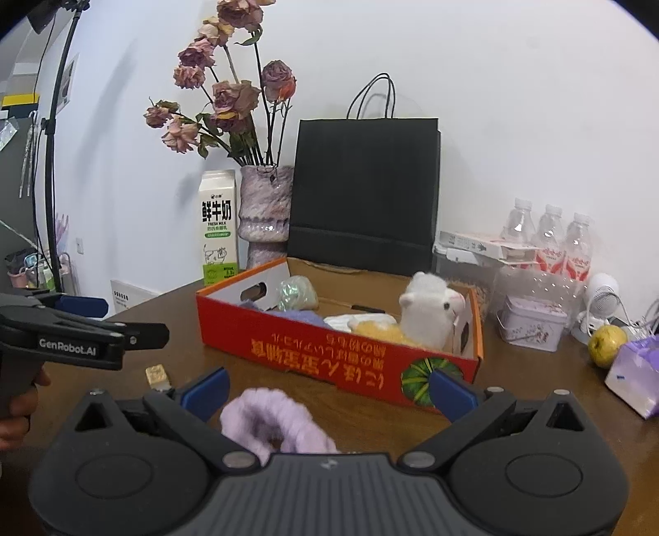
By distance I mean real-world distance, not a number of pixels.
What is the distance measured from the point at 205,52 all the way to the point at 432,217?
46.4 centimetres

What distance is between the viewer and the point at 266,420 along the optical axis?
19.9 centimetres

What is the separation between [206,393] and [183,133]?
0.520 meters

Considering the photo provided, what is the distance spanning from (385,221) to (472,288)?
0.173 meters

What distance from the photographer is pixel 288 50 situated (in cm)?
52.7

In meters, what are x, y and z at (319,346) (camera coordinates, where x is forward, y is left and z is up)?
(0.298, 0.011, -0.048)

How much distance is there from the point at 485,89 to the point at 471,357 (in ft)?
1.609

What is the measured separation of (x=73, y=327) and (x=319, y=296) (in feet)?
1.432

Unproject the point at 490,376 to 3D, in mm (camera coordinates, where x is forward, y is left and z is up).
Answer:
(335, -198, -98)

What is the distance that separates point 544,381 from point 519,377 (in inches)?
1.57

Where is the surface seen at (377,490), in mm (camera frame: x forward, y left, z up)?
(47, -8, -35)

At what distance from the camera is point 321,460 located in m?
0.055

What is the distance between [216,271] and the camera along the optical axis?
0.576m

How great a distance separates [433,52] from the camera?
426 millimetres

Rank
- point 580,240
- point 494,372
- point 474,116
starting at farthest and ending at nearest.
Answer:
point 474,116 > point 580,240 > point 494,372

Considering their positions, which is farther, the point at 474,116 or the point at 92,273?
the point at 92,273

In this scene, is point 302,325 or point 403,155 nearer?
point 302,325

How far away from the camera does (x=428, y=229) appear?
437 millimetres

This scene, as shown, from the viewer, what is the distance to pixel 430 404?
0.892ft

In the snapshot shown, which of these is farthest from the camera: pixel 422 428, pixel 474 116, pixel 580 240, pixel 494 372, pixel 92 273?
pixel 92 273

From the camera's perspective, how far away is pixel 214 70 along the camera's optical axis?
0.606 meters

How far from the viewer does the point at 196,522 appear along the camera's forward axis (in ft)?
0.118

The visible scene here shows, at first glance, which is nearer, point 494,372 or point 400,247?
point 494,372
